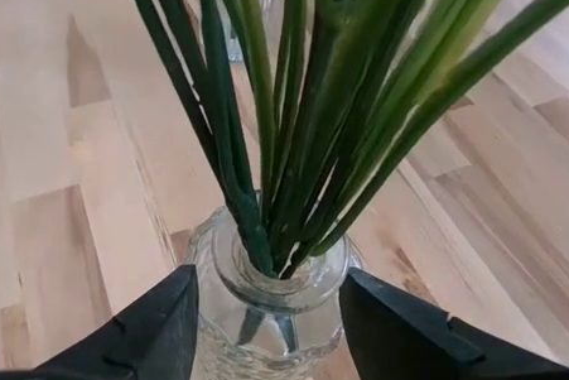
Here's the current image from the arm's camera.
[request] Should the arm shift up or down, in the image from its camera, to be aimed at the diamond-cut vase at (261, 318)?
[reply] down
